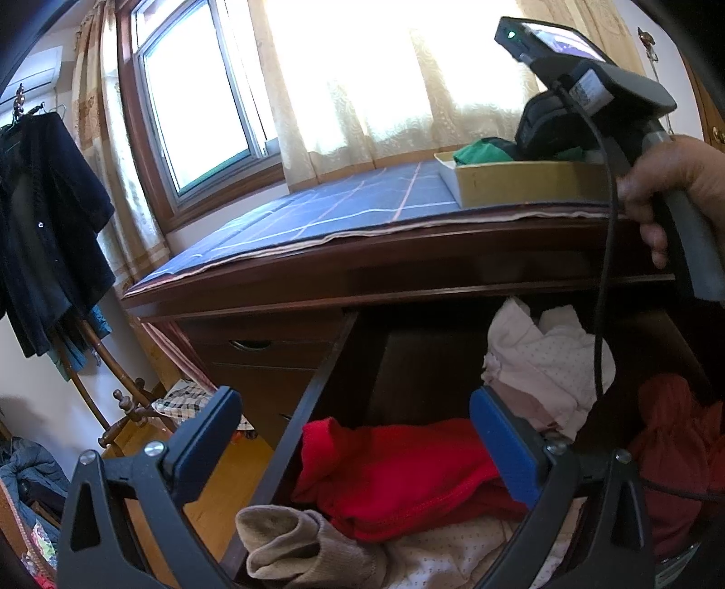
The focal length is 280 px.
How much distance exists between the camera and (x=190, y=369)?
1.546ft

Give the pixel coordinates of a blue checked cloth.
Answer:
[317,217]

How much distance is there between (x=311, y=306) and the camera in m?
0.239

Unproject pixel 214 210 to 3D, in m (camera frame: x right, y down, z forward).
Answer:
(-0.533, -0.382, 0.916)

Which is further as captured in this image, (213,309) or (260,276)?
(213,309)

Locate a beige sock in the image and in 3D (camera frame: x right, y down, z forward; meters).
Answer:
(294, 543), at (-0.026, 0.101, 0.086)

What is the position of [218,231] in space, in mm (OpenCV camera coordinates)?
(-263, -152, 478)

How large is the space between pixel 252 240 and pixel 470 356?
25.4cm

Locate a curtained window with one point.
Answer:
(203,90)

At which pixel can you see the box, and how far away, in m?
(521, 185), 0.149 m

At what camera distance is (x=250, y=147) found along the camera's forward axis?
0.798m

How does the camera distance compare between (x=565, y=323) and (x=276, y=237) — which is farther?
(x=276, y=237)

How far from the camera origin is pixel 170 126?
2.783 ft

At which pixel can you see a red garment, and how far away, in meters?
(399, 475), 0.129 meters

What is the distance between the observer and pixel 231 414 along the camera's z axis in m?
0.092

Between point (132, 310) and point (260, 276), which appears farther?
point (132, 310)

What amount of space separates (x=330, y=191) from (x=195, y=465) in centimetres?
48.7

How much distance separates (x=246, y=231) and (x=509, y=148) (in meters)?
0.323

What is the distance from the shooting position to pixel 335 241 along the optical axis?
0.193 metres

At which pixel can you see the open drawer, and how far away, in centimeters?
[317,398], 16.5 centimeters

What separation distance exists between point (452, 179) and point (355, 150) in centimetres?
56.9

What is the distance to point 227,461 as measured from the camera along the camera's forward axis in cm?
83.5

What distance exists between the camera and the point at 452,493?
107mm
